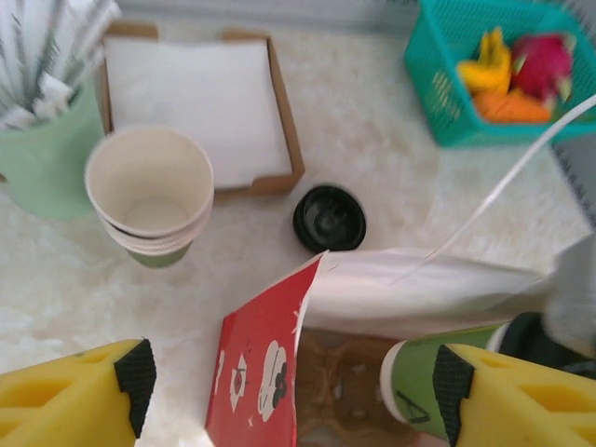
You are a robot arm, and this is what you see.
<question>Give the depth of the point at (305,138) relative to the camera. (in millimetres)</question>
<answer>The point at (305,138) sits about 514 mm away.</answer>
<question>What is the true 3D distance from the point at (364,423) to the point at (256,344), in millimetres?</question>
<answer>Roughly 225 mm.</answer>
<question>is the point at (475,17) behind the point at (200,264) depth-wise
(yes/no)</question>
<answer>yes</answer>
<question>farther from camera: the point at (256,344) or the point at (123,38)?</question>
<answer>Looks like the point at (123,38).</answer>
<question>How far is the point at (305,138) from the point at (475,17), in millimetres?</question>
<answer>About 391 mm.</answer>
<question>Tell me if the point at (131,87) is nearer to the camera than 1100 mm. (yes/no)</question>
<answer>yes</answer>
<question>Find the distance between the point at (200,264) and the point at (123,38). (in millimetres)</question>
<answer>Roughly 288 mm.</answer>
<question>How far back from the lens is the point at (364,423), in millimetres?</question>
<answer>384 mm.</answer>
